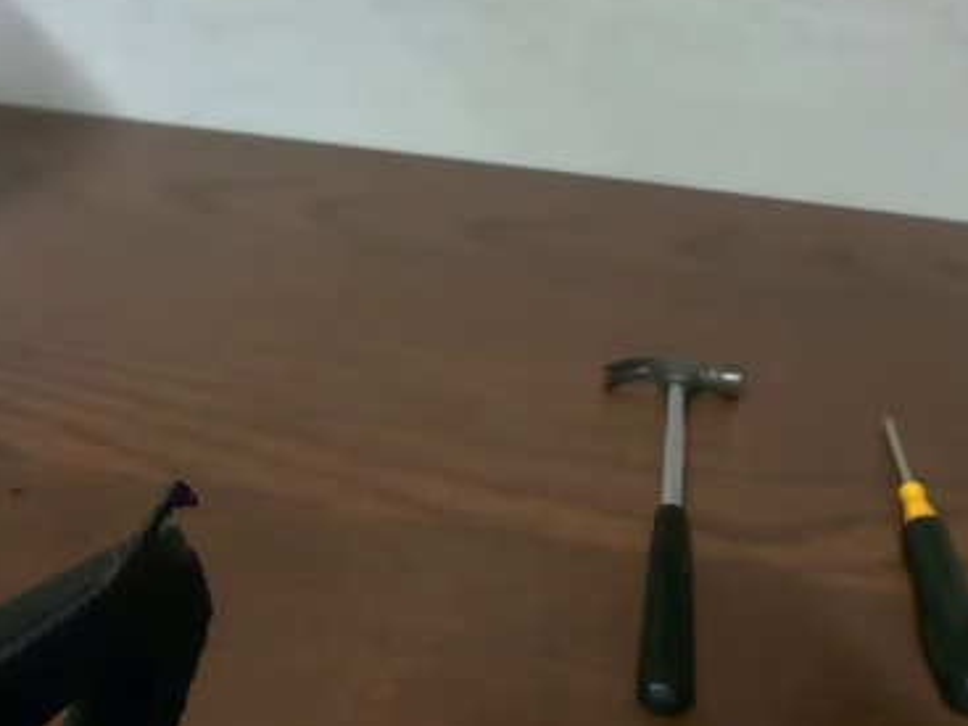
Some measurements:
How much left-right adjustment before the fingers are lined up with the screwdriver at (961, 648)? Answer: right by 11.7 centimeters
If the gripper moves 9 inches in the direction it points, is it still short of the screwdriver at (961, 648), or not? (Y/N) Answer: N
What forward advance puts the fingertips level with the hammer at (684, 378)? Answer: 28.2 centimeters
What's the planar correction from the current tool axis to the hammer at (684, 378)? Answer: right by 3.6 centimeters, down by 14.0 centimeters
